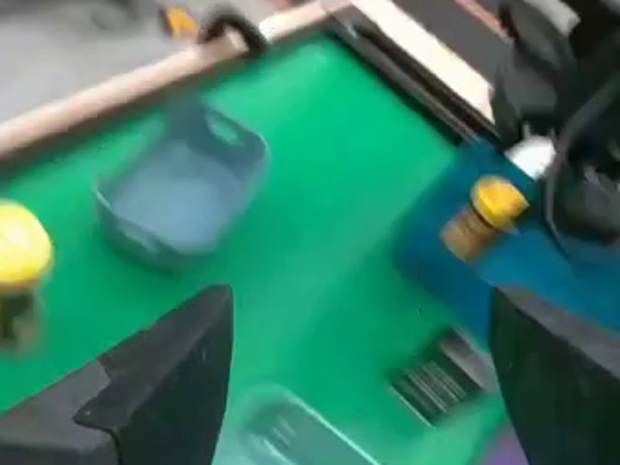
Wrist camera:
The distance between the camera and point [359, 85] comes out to 0.756 meters.
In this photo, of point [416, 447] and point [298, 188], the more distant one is point [298, 188].
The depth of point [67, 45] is 1.777 meters.
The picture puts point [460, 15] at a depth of 2.758 meters.
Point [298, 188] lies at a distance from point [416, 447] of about 0.270 meters.
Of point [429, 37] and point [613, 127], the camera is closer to point [613, 127].
